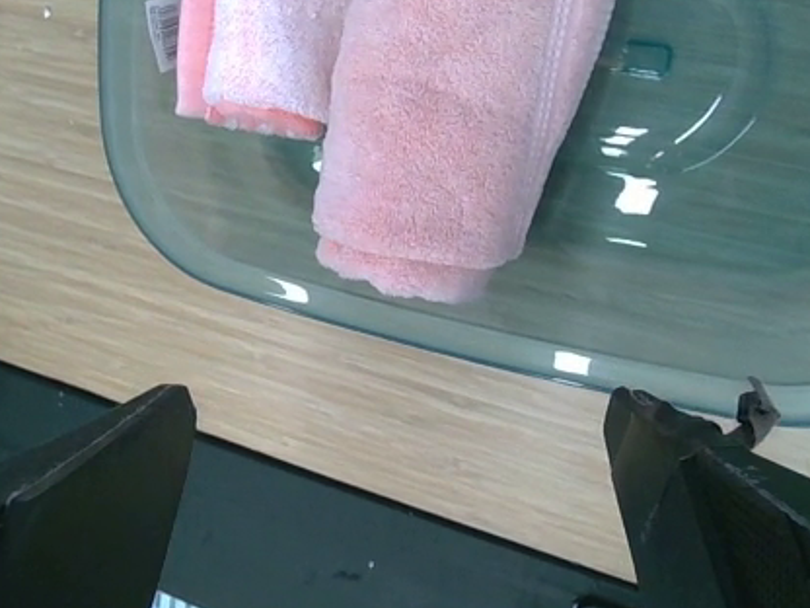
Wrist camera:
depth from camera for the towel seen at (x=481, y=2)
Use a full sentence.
From the look of it, the towel seen at (x=481, y=2) is 0.264 m from the camera.
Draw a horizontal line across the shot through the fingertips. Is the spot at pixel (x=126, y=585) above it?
No.
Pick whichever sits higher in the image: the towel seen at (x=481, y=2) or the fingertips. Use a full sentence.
In the image, the towel seen at (x=481, y=2) appears higher than the fingertips.
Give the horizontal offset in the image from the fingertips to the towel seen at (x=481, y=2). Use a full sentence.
The side offset from the fingertips to the towel seen at (x=481, y=2) works out to 0.027 m to the right.
